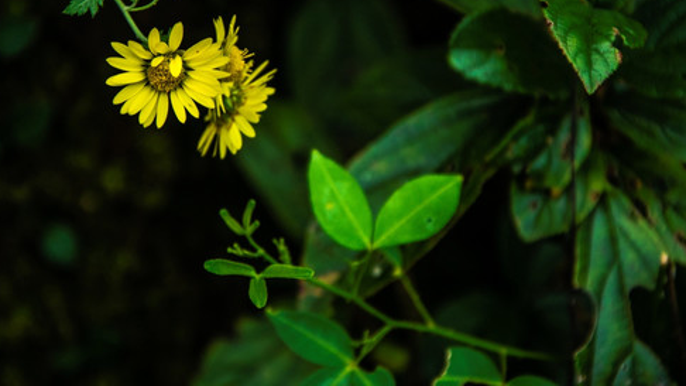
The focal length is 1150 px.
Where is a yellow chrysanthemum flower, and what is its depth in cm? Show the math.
Location: (167, 77)
Edge pixels: (106, 82), (225, 71)
Size in the image = √((225 - 106)² + (82 - 71)²) = 120 px
True size ≈ 3.0 cm
Distance = focal length · true size / size in the image = 1150 · 3.0 / 120 = 28.8 cm
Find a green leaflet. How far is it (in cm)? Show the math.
Location: (508, 54)
Edge pixels: (453, 31), (569, 77)
Size in the image = √((569 - 453)² + (77 - 31)²) = 125 px
True size ≈ 3.9 cm
Distance = focal length · true size / size in the image = 1150 · 3.9 / 125 = 35.9 cm
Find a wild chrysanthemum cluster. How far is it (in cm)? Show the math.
Location: (194, 84)
Edge pixels: (106, 60), (266, 103)
Size in the image = √((266 - 106)² + (103 - 60)²) = 166 px
True size ≈ 4.2 cm
Distance = focal length · true size / size in the image = 1150 · 4.2 / 166 = 29.1 cm
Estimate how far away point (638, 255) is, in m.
0.362
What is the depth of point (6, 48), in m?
0.459
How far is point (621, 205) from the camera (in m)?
0.367
